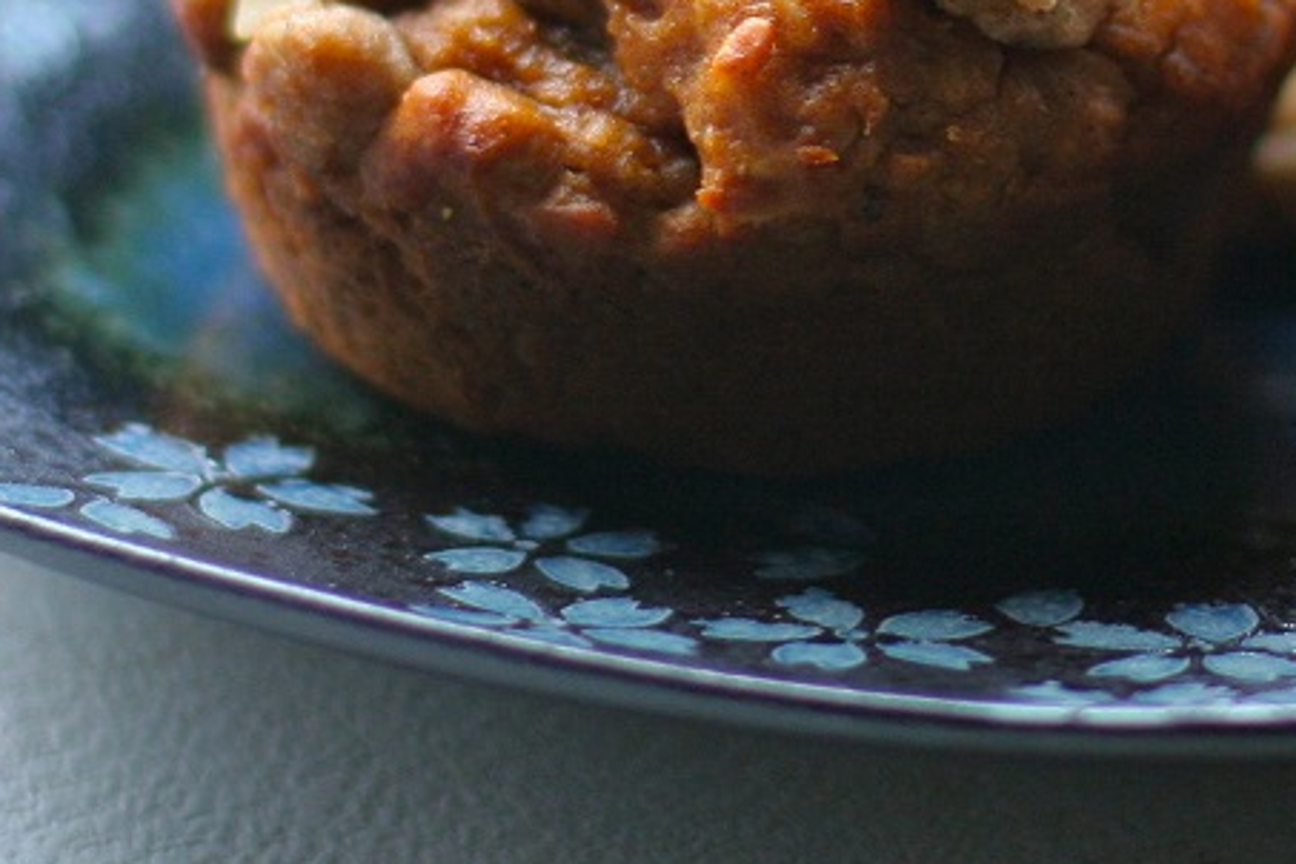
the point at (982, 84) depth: 29.4 centimetres
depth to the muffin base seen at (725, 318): 29.6 centimetres
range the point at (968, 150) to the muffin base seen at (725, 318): 1.7 centimetres
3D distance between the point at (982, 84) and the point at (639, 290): 2.2 centimetres
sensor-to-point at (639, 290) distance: 29.5 centimetres
